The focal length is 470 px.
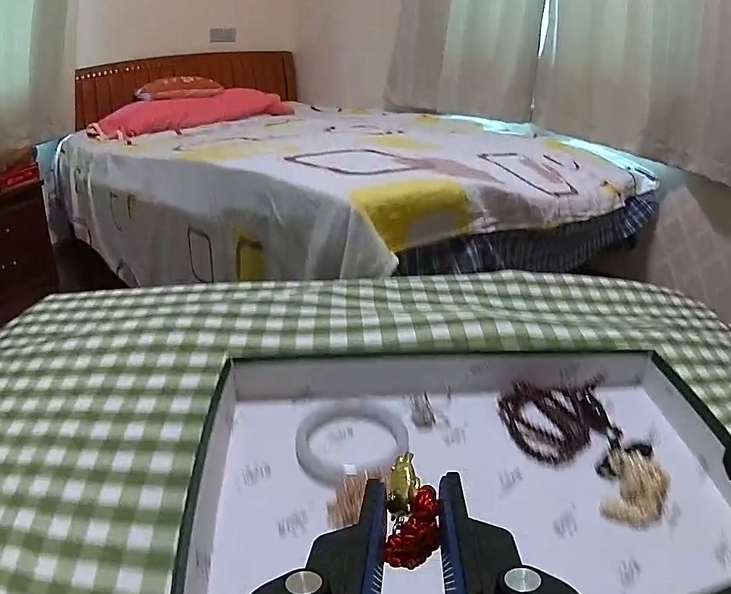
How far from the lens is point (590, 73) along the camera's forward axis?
1.461m

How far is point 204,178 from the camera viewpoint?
31.60 inches

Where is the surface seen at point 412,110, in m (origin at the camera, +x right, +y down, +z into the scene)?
(0.206, -0.916, 2.129)

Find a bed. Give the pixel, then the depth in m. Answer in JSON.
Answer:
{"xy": [332, 189], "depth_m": 0.602}

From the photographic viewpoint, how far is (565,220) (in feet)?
3.215

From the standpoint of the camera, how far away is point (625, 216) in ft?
4.395

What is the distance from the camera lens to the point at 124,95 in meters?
2.003

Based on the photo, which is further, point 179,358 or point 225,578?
point 179,358

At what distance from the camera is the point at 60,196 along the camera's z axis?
180.6cm

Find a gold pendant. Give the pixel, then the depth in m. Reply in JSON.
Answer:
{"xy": [408, 514], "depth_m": 0.107}

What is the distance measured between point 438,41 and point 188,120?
114.1 cm

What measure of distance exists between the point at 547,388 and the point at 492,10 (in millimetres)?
1905

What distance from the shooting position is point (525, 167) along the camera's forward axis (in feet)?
3.552

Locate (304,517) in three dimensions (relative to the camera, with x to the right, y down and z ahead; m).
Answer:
(-0.035, 0.115, 0.225)

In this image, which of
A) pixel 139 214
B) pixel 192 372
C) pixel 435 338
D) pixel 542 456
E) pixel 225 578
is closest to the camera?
pixel 225 578

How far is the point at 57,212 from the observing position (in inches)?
74.48

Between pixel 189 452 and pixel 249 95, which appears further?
pixel 249 95

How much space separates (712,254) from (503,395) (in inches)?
63.66

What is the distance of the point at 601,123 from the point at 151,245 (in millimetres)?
1538
